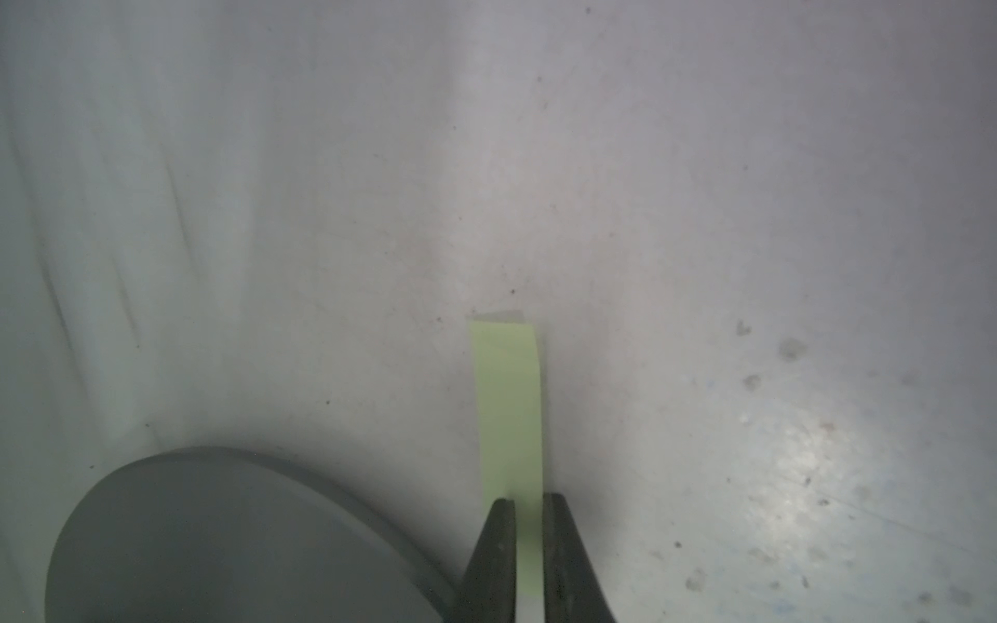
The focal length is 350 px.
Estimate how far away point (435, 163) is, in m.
0.09
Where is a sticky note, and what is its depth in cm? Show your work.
Position in the image: (503, 342)
Endpoints: (503, 322), (523, 593)
Span in pixels = √((523 - 503)² + (593 - 322)²) = 272 px
Real span ≈ 7.3 cm
Distance = focal length × real span / span in pixels = 350 × 7.3 / 272 = 9.4 cm
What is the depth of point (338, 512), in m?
0.10
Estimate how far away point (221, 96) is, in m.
0.10
